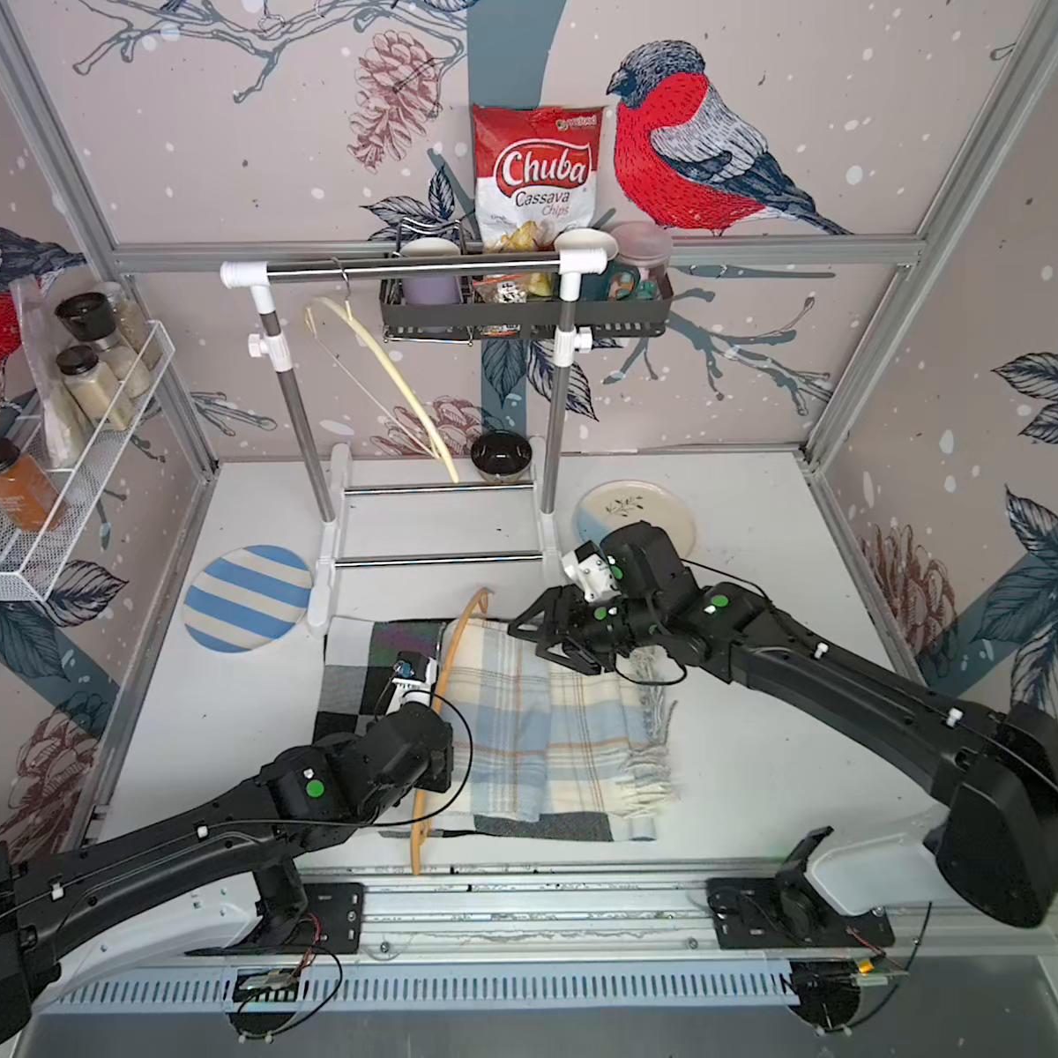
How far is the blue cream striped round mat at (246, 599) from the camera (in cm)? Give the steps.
Opposite edges: (180, 599), (313, 599)
Physical size ≈ 21.4 cm
Apparent size = 313 − 180 = 133 px
Focal length ≈ 640 px
Depth = focal length × physical size ÷ apparent size = 640 × 21.4 ÷ 133 = 103.0 cm
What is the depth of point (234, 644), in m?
0.977
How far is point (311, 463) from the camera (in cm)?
96.4
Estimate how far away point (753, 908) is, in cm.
74.9
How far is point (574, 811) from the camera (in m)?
0.795
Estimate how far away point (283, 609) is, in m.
1.024
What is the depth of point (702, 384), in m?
1.203
